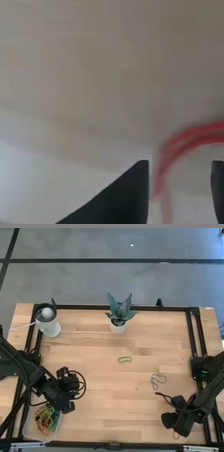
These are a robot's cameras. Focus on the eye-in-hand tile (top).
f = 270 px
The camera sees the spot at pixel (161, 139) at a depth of 0.120 metres.
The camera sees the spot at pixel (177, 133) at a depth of 0.116 metres.
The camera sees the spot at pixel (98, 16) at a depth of 0.100 metres.
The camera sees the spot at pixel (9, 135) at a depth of 0.142 metres.
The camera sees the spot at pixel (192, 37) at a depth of 0.094 metres.
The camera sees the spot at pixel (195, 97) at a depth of 0.105 metres.
